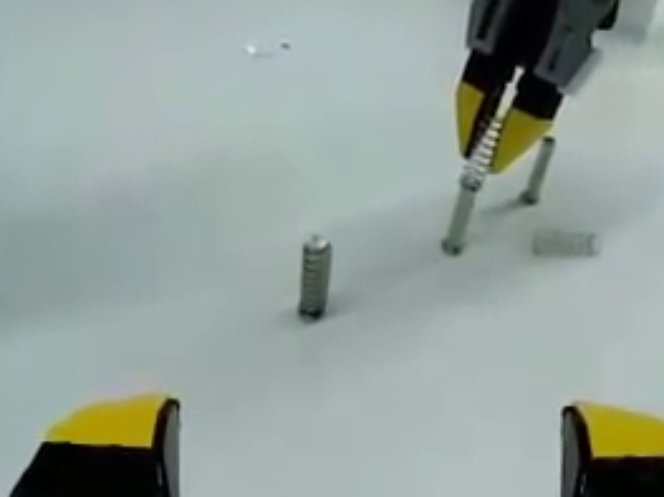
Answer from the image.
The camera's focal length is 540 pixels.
Q: Which is the closer of the two, the spot at [1, 417] or the spot at [455, 336]? Reply in plain English.
A: The spot at [1, 417].
Q: Please compute the straight-line distance between the spot at [1, 417] and the spot at [3, 172]. Reply in plain English.
A: approx 23.5 cm
Q: Which is nearer to the camera, would you say: the spot at [177, 341] or the spot at [79, 119]? Reply in plain English.
A: The spot at [177, 341] sits closer.
